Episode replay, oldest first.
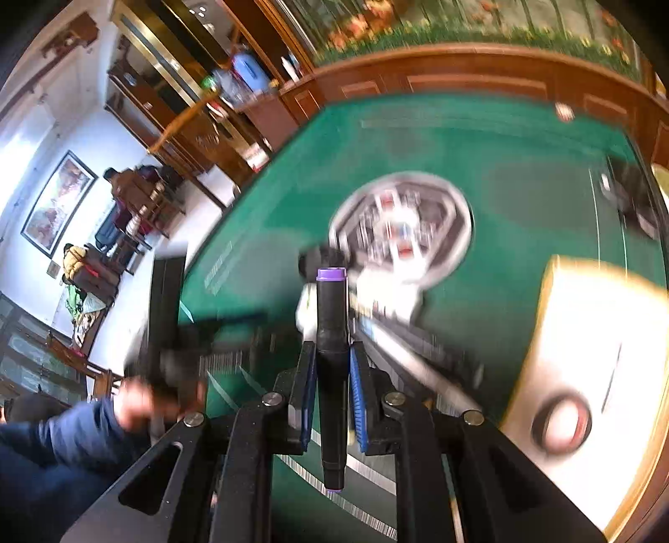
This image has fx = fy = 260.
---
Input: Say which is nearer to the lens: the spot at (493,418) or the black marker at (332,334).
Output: black marker at (332,334)
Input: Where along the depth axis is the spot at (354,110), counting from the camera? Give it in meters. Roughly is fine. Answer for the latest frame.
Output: 0.57
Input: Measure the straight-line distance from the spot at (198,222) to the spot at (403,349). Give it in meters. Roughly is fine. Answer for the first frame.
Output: 2.82
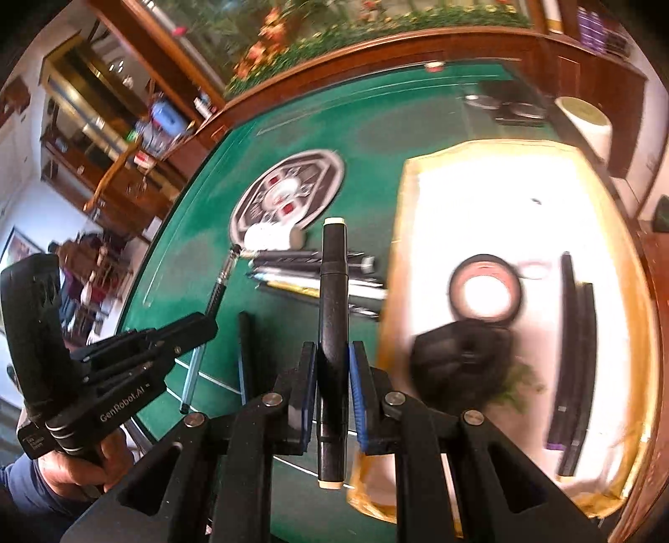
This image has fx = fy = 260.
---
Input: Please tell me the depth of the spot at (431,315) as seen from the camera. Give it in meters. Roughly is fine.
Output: 0.19
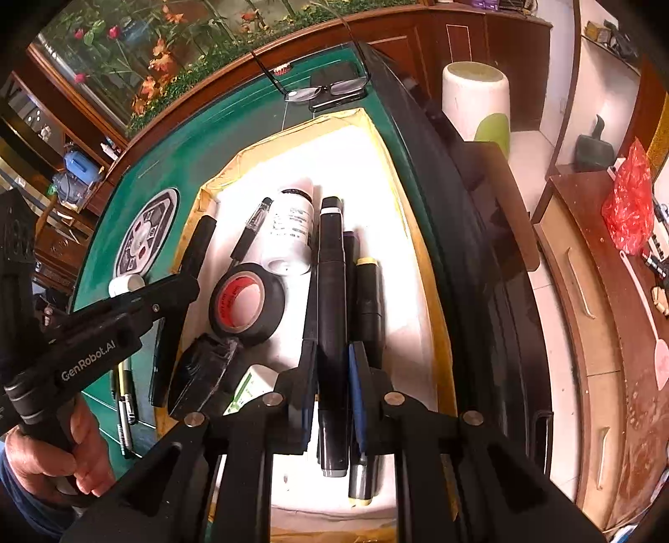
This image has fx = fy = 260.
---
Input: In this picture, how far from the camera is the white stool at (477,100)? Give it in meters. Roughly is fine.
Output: 0.66
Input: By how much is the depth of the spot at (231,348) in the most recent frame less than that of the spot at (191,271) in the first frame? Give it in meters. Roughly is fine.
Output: 0.39
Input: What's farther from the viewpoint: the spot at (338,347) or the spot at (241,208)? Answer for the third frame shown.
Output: spot at (241,208)
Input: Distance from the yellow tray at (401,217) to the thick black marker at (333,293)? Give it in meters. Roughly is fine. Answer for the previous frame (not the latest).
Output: 0.10
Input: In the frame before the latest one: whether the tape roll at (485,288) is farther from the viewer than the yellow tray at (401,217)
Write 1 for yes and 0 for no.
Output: 0
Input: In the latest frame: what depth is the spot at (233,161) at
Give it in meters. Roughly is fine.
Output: 0.22
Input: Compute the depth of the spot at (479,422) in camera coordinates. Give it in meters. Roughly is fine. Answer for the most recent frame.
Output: 0.06
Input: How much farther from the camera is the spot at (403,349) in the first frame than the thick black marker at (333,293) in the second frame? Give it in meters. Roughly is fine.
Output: 0.12
